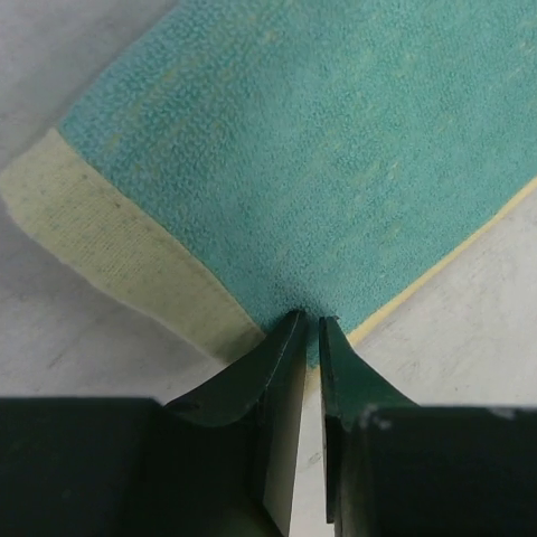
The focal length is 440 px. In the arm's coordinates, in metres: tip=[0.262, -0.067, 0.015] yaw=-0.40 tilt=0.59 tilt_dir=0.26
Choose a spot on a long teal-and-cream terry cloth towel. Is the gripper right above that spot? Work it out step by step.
Long teal-and-cream terry cloth towel: pixel (350, 157)
Going straight down, the gripper lands at: (308, 321)
Offset right in the picture: about 0.015 m
Offset up in the picture: about 0.054 m
Picture right, in the arm's axes = (cos(yaw), sin(yaw)) = (cos(-0.40), sin(-0.40)) = (0.921, -0.389)
Picture up, in the arm's axes = (-sin(yaw), cos(yaw)) = (0.389, 0.921)
Move = offset right * picture right + offset up * picture up = 0.015 * (0.921, -0.389) + 0.054 * (0.389, 0.921) = (0.035, 0.044) m
Goal = tip + move = (0.262, -0.067) + (0.035, 0.044) = (0.297, -0.023) m
Length of the move = sqrt(0.035^2 + 0.044^2) = 0.056 m
Lined up (within 0.02 m)? 0.056 >= 0.02, so no
